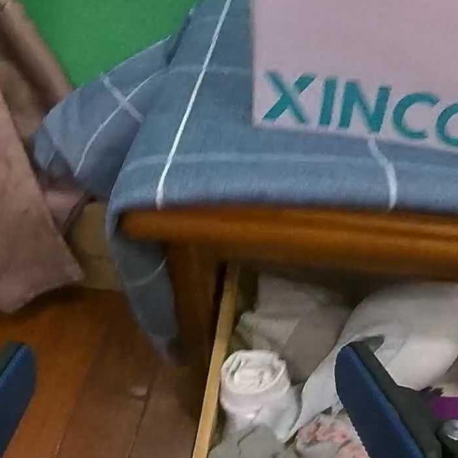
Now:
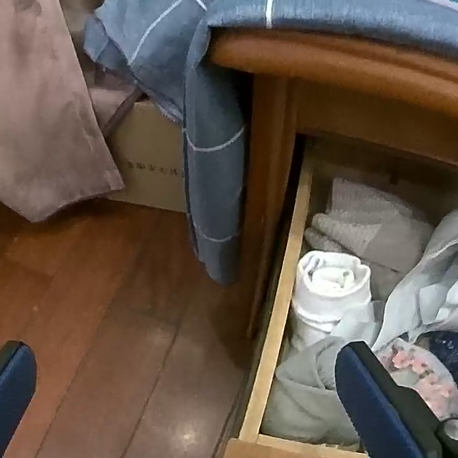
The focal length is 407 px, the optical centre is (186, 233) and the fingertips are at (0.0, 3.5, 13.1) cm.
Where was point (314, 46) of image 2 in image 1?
[201, 217]
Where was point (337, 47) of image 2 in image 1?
[219, 216]
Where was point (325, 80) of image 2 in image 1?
[217, 240]
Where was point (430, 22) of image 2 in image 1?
[301, 182]
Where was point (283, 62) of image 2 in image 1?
[179, 231]
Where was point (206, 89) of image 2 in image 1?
[123, 246]
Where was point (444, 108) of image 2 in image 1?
[325, 247]
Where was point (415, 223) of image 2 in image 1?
[332, 311]
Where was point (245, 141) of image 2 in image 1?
[168, 269]
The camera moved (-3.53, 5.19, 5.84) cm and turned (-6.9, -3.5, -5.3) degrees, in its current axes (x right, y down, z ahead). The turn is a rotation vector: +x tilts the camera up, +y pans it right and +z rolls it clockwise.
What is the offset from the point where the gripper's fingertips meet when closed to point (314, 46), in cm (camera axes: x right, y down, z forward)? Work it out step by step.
Same point in image 1: (201, 217)
Lens distortion: too large to triangulate
Depth ≈ 17.0 cm
Right of the camera ≈ 6.0 cm
Down from the camera ≈ -8.8 cm
Offset = (right, down, depth) − fingertips = (6.0, -8.8, 17.0) − (0.0, 3.5, 13.1) = (6.0, -12.3, 3.9) cm
Would the fingertips close on that exact spot? no
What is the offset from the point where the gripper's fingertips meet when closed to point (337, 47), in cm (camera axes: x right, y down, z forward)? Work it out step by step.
Same point in image 1: (219, 216)
Lens distortion: too large to triangulate
Depth ≈ 16.7 cm
Right of the camera ≈ 7.0 cm
Down from the camera ≈ -8.7 cm
Offset = (right, down, depth) − fingertips = (7.0, -8.7, 16.7) − (0.0, 3.5, 13.1) = (7.0, -12.2, 3.6) cm
Would the fingertips close on that exact spot? no
